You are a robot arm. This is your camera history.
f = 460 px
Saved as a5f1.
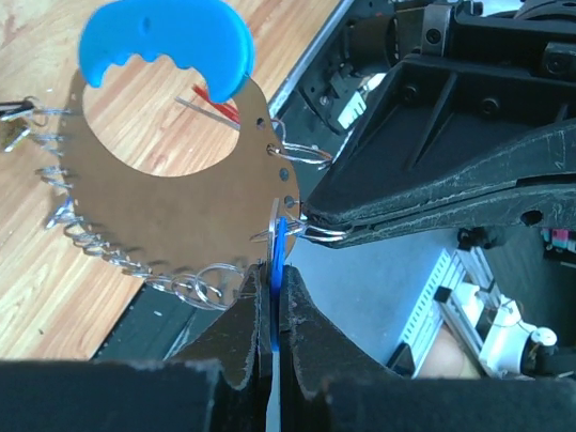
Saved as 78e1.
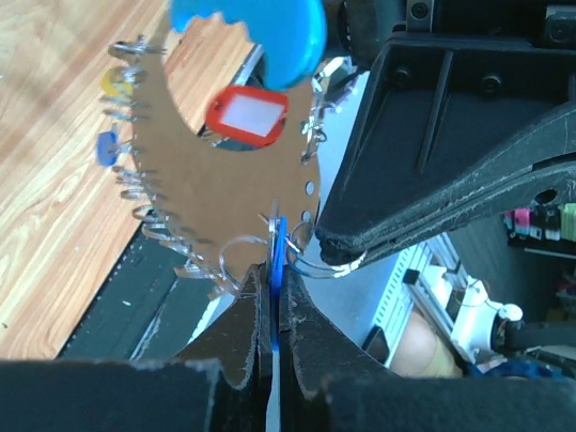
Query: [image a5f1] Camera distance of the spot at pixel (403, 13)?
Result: Roughly 48.3 cm.
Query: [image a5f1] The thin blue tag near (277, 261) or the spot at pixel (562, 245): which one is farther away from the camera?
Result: The spot at pixel (562, 245) sits farther back.
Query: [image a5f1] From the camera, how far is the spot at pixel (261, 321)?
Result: It's roughly 9.7 cm from the lens.
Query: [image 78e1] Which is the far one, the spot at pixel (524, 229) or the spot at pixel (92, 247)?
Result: The spot at pixel (524, 229) is further.
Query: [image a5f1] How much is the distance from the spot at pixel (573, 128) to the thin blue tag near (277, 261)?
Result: The distance is about 9.9 cm.
